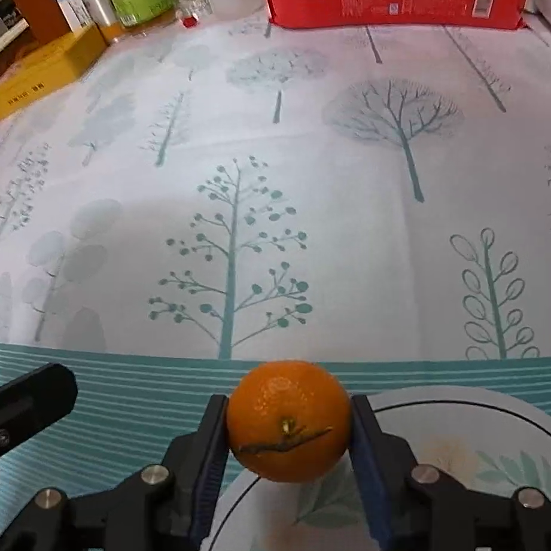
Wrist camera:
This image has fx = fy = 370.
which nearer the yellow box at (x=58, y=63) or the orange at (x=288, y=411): orange
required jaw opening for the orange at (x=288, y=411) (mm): 36
